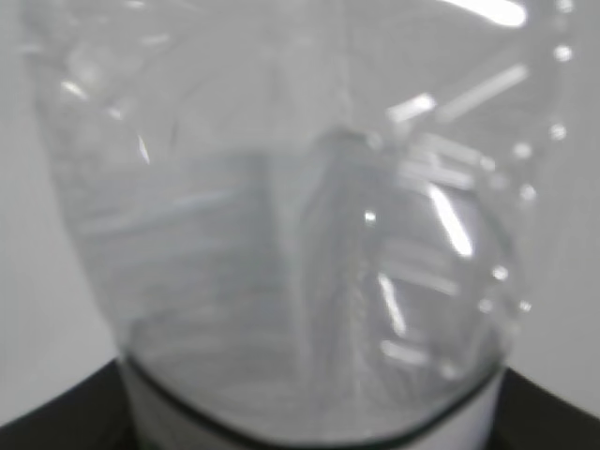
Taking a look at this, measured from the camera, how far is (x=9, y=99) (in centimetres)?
28.3

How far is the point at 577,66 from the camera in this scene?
35.7 centimetres

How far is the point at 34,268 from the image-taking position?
298 mm

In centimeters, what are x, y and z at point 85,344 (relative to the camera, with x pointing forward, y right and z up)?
(34.6, -16.1, -10.1)

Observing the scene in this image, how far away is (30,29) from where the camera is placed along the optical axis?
30.1 centimetres

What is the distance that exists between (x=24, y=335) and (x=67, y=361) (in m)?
0.05

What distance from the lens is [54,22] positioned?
31.6 cm

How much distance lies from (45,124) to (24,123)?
0.042ft

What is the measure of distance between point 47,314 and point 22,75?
0.511 ft

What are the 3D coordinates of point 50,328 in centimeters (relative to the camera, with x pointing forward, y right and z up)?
(31.1, -16.9, -8.0)

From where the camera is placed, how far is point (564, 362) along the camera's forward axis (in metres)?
0.30

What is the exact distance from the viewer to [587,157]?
13.28 inches

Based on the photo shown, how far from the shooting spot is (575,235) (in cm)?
32.5

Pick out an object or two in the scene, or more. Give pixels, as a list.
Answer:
- bottle [301,216]

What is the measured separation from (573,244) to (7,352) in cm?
37.2
